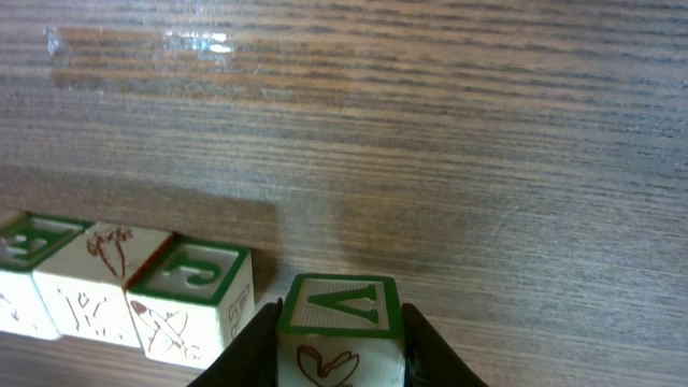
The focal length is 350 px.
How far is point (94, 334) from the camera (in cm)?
11.6
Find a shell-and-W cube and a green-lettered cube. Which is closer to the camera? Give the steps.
Shell-and-W cube: pixel (340, 326), depth: about 8.1 cm
Green-lettered cube: pixel (34, 234), depth: about 12.2 cm
Depths: 8.1 < 12.2
Closer to the camera: shell-and-W cube
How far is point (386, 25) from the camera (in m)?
0.087
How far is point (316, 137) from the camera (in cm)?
10.3
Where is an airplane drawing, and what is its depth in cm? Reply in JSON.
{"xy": [168, 327], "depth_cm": 10.7}
